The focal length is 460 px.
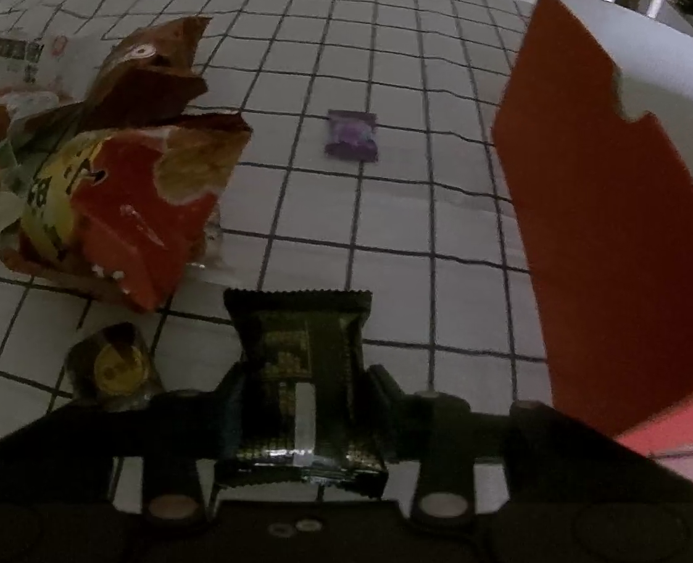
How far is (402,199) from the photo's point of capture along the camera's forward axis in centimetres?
23.4

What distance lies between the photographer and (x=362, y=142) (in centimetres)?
24.6

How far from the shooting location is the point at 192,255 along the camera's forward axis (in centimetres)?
18.0

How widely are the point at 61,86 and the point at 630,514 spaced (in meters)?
0.344

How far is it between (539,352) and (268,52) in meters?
0.267

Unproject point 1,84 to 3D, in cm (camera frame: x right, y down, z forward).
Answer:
(-24.6, -14.1, 23.9)

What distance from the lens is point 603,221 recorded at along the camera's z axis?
0.505 ft

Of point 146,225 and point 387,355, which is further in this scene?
point 387,355

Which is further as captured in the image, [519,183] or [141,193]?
[519,183]

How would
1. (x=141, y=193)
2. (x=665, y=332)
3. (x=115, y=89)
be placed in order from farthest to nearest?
(x=115, y=89), (x=141, y=193), (x=665, y=332)

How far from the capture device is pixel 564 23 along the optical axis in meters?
0.172

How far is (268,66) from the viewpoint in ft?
0.959

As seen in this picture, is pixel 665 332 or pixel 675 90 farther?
pixel 675 90

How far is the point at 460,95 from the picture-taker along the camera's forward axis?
0.962 ft

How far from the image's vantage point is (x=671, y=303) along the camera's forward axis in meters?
0.114

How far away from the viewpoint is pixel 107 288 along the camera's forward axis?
0.478ft

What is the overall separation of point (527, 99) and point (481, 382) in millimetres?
147

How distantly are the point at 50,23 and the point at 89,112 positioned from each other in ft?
0.726

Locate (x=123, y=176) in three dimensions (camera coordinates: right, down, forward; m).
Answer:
(-0.077, -0.036, 0.143)

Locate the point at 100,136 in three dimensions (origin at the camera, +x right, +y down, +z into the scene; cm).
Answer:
(-8.9, -5.3, 14.5)

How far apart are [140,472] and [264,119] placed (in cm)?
20.4

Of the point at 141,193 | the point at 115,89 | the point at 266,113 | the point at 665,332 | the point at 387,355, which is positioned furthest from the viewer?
the point at 266,113

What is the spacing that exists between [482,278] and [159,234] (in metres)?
0.144
